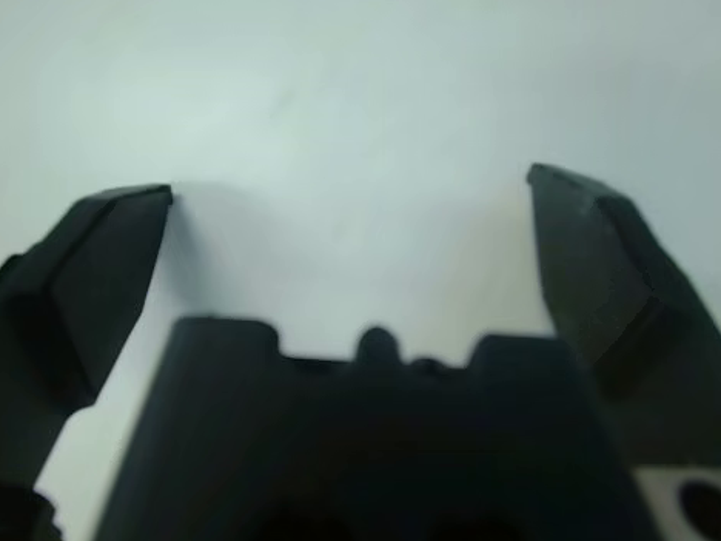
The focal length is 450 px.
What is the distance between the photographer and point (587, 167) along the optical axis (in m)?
0.13

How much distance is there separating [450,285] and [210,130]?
82mm

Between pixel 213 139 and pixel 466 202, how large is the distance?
7.4cm

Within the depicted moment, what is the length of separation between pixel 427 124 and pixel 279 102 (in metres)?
0.04

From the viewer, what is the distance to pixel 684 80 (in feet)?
0.41

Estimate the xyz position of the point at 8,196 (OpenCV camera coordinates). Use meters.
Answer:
(-0.104, -0.022, 0.130)

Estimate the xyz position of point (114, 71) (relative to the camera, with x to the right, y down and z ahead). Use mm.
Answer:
(-71, -58, 126)

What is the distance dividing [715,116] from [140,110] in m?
0.16

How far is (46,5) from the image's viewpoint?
0.12 metres

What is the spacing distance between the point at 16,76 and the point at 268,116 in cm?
7.5

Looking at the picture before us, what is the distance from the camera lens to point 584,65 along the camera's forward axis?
0.12 meters

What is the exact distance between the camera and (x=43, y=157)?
127 mm

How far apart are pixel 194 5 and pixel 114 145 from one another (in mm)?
47

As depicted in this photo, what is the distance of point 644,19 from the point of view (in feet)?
0.41

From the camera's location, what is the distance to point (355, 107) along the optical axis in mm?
127

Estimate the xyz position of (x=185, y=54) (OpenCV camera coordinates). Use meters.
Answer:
(-0.051, -0.062, 0.126)

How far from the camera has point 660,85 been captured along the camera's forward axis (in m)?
0.12

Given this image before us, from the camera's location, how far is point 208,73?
127 mm
